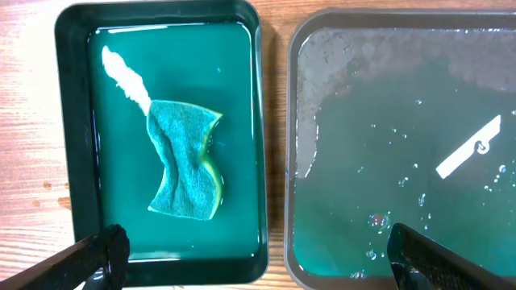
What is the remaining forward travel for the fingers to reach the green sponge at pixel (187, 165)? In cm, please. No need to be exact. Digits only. 15
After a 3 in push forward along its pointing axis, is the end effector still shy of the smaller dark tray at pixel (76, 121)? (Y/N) Y
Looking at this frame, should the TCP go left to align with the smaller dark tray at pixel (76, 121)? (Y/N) Y
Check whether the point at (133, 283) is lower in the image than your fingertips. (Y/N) Y
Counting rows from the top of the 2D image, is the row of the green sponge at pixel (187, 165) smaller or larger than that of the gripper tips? smaller
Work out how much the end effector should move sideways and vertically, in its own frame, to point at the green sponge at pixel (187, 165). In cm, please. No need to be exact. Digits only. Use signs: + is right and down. [-7, 6]
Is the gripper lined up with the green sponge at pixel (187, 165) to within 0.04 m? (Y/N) N
